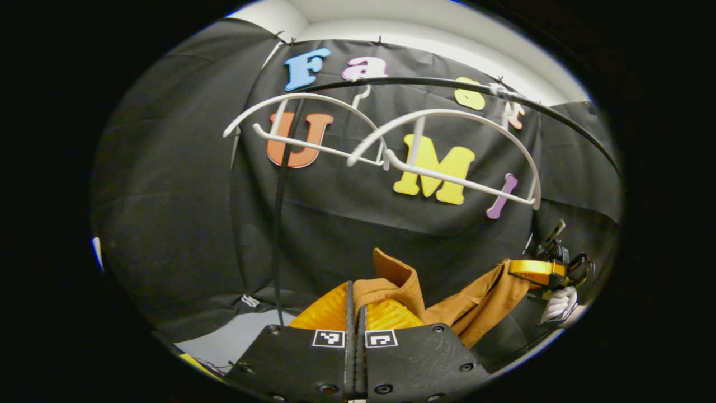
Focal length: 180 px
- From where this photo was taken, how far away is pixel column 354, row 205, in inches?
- Approx. 28.6in.
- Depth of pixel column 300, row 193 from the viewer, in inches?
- Approx. 28.2in.
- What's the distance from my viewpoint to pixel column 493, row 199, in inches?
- Approx. 27.4in.
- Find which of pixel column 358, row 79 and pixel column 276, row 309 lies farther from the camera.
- Pixel column 276, row 309.
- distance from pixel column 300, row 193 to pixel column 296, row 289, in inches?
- Approx. 25.2in.
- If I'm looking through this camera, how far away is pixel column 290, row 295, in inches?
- Approx. 35.8in.
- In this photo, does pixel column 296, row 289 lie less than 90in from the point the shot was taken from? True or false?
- True.
